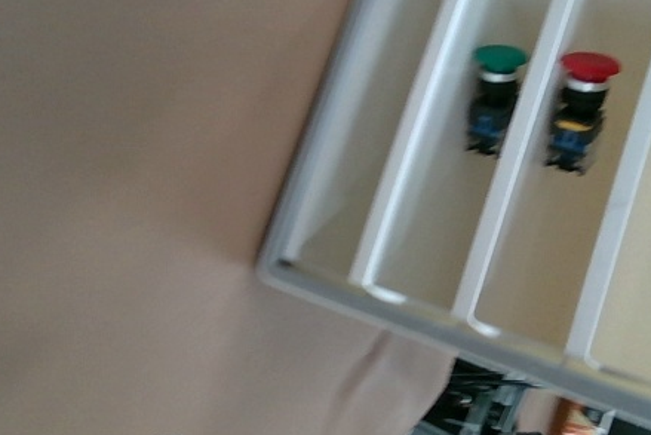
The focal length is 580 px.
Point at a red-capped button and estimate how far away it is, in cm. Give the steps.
Location: (586, 66)
Endpoints: (565, 67), (620, 67)
Span in the image = 620 - 565 = 55 px
Actual span ≈ 3.5 cm
Distance from the camera = focal length * actual span / span in the image = 580 * 3.5 / 55 = 36.9 cm
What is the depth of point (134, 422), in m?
0.351
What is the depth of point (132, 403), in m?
0.345
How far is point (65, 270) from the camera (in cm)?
28.6
